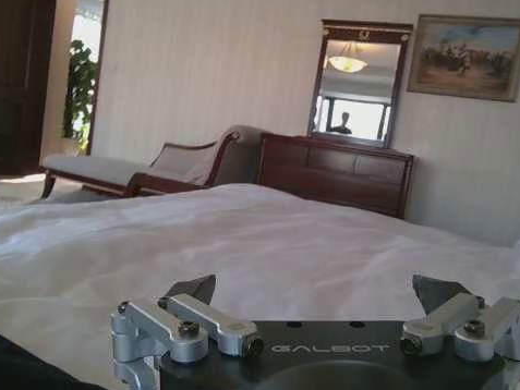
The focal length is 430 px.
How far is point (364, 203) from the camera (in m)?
3.067
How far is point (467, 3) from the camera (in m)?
3.244
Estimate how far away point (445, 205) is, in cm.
334.4
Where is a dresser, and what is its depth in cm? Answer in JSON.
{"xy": [349, 174], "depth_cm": 309.8}
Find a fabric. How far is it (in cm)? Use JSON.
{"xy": [41, 275], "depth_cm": 50.0}
